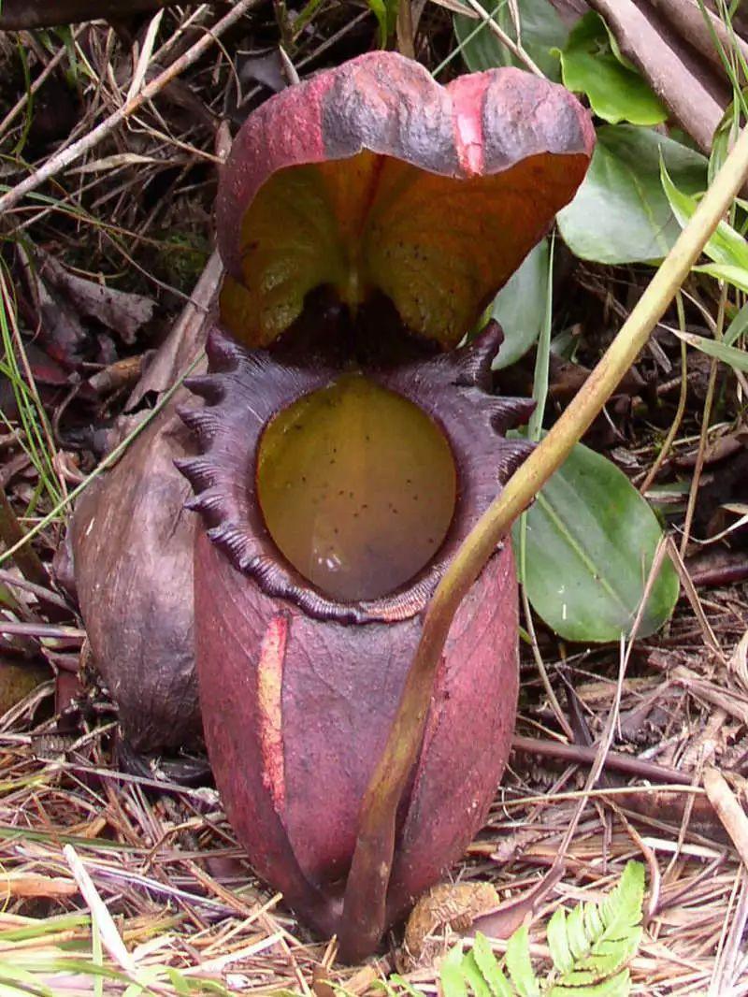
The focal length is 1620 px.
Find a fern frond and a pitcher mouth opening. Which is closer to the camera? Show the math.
Fern frond: pixel (598, 936), depth ≈ 56.5 cm
Pitcher mouth opening: pixel (348, 471), depth ≈ 73.1 cm
Comparison: 56.5 < 73.1
Answer: fern frond
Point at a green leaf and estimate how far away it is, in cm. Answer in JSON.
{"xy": [594, 554], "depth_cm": 73.9}
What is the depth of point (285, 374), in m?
0.687
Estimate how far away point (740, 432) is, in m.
0.756
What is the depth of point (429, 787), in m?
0.594
